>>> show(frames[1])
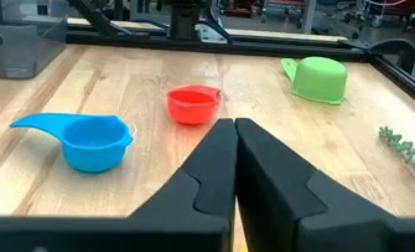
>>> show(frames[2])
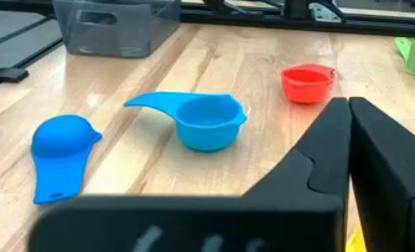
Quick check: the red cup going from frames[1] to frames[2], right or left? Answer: right
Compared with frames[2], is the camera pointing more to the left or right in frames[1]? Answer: right
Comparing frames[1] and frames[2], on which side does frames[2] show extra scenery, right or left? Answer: left
